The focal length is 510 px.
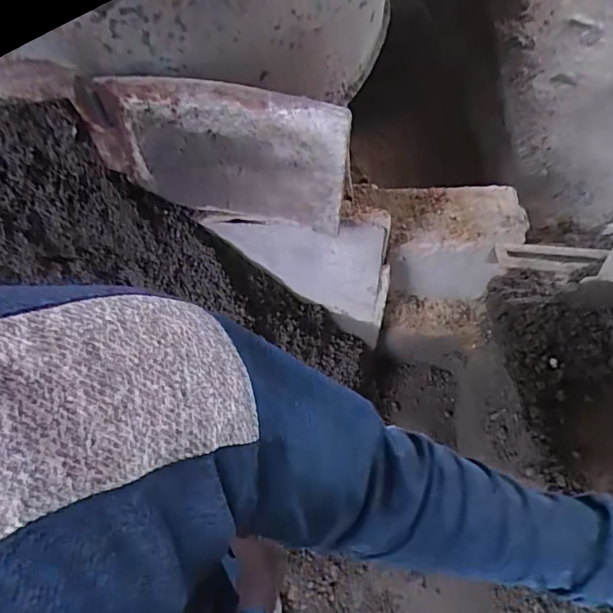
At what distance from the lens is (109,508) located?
0.182 meters

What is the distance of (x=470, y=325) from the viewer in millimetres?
1291

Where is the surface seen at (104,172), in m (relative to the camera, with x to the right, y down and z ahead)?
(-0.355, -0.235, 0.893)

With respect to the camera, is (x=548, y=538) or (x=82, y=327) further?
(x=548, y=538)

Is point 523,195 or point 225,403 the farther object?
point 523,195

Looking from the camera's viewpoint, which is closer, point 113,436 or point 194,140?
point 113,436

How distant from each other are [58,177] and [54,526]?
0.838 meters

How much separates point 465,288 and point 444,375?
10.79 inches

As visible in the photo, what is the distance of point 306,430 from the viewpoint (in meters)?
0.306

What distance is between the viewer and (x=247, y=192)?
0.916 m

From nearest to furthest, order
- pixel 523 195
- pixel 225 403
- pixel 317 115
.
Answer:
pixel 225 403
pixel 317 115
pixel 523 195

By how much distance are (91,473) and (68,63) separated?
0.714 metres

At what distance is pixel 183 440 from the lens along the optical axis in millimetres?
196

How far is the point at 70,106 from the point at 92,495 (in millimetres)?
757

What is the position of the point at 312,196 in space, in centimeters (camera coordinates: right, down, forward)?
(1.0, -19.2, 88.9)

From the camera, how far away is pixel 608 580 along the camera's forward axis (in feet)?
1.270

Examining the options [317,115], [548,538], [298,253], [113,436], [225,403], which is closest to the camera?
[113,436]

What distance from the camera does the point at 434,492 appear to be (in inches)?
15.96

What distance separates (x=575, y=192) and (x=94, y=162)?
1.289 m

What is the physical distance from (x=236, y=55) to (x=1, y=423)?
0.750 metres

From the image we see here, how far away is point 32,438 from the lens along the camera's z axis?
0.168 metres

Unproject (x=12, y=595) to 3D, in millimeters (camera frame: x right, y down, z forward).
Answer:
(-91, 89, 157)

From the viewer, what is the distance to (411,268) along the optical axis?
1.199m
